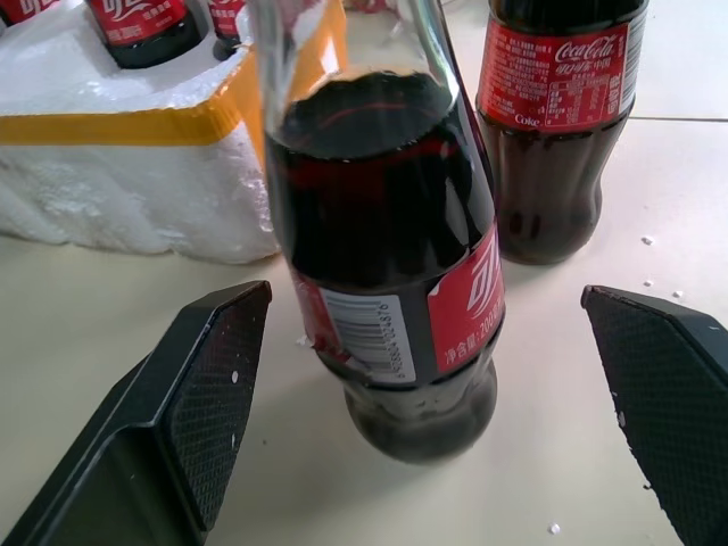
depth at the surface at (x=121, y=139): 0.177 m.
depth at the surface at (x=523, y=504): 0.151 m.
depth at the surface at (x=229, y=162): 0.180 m.
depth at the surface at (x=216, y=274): 0.238 m.
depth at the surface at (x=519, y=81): 0.151 m.
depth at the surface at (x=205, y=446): 0.066 m.
